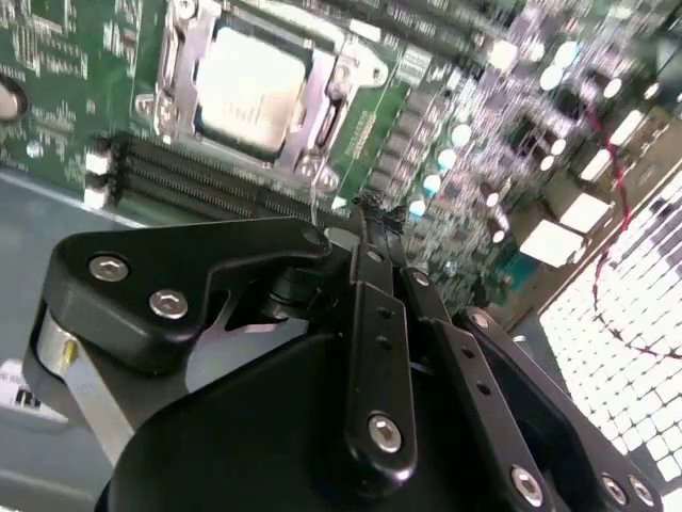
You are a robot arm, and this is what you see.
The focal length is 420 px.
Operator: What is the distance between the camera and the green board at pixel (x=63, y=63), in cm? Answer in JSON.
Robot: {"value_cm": 19.0}
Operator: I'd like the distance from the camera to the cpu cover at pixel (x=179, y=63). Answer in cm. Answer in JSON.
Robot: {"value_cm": 18.0}
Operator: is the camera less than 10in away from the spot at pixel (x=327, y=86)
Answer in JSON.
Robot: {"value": true}
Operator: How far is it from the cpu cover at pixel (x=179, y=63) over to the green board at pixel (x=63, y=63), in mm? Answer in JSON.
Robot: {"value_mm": 58}
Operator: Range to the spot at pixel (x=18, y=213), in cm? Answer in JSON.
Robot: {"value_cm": 20.5}
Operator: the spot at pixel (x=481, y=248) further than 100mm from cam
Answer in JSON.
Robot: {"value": true}
